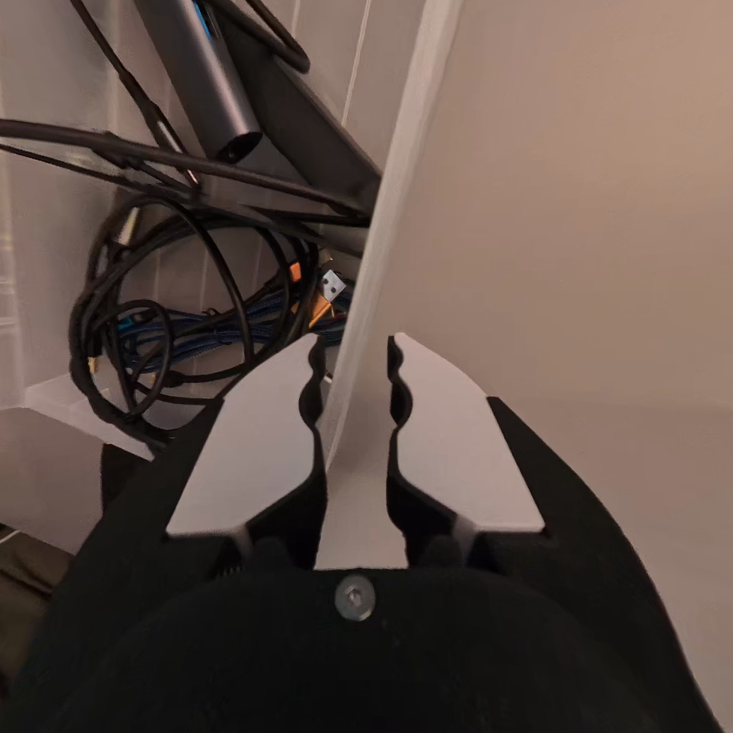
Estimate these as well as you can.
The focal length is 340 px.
Measured from the camera, point column 271, row 42 is 11.9 cm away.
The estimated depth of point column 53, row 514 from the camera is 32.9 cm.
The estimated distance from point column 646, row 353 to point column 324, row 270 is 16.6 cm.
